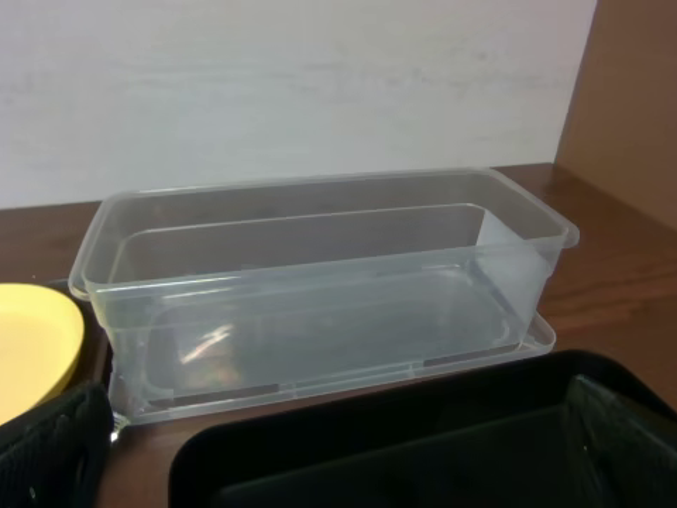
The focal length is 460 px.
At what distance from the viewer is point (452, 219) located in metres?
0.411

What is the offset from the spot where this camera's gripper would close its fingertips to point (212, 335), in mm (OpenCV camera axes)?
(-74, 15, 182)

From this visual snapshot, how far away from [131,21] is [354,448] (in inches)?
18.98

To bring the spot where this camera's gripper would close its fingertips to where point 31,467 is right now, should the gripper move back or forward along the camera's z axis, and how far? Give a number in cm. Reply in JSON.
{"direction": "back", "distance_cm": 2.4}

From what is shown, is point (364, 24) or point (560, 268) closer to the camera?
point (560, 268)

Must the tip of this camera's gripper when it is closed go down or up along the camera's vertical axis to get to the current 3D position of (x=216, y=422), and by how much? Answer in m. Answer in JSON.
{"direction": "down", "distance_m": 0.071}

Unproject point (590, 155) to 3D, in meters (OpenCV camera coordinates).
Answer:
(0.354, -0.138, 0.647)

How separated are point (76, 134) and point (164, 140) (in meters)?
0.098

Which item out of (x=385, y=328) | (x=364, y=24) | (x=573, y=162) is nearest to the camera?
(x=385, y=328)

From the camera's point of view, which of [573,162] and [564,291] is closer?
[564,291]

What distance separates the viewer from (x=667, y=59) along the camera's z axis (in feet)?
1.720

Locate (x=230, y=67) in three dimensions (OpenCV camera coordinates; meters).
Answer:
(-0.126, -0.219, 0.530)

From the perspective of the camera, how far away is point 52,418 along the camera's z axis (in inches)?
3.01

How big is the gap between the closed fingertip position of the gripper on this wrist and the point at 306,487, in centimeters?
18.1

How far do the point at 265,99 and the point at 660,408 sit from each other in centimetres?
48.9

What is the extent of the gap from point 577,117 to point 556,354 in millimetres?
505

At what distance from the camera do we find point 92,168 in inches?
21.51

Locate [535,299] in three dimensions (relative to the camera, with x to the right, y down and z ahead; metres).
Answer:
(0.141, 0.033, 0.331)

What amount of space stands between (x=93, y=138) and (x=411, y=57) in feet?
1.317

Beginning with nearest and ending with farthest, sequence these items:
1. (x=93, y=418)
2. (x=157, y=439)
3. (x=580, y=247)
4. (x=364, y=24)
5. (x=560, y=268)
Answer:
1. (x=93, y=418)
2. (x=157, y=439)
3. (x=560, y=268)
4. (x=580, y=247)
5. (x=364, y=24)

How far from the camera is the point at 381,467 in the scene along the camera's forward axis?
0.855 feet

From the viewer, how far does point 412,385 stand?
10.22 inches

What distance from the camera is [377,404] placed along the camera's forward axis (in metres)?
0.256

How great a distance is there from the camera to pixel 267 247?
0.377 m

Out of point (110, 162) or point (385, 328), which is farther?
point (110, 162)

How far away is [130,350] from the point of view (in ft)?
0.883

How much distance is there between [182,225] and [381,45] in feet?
1.193
